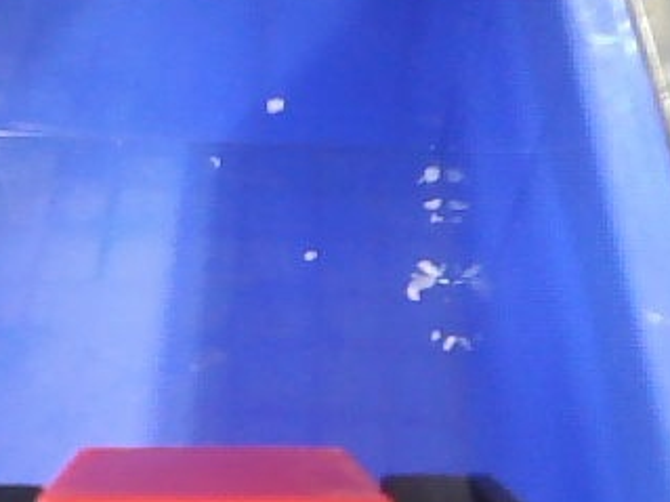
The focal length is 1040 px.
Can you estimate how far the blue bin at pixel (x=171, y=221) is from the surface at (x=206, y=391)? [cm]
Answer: 9.4
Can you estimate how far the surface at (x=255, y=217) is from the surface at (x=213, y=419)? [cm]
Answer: 10.9
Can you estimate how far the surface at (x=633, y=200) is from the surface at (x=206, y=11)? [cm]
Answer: 24.5
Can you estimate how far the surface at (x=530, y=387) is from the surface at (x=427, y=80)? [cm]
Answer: 18.0
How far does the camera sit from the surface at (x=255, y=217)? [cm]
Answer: 48.0
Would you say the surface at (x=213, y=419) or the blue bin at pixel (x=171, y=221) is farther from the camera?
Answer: blue bin at pixel (x=171, y=221)
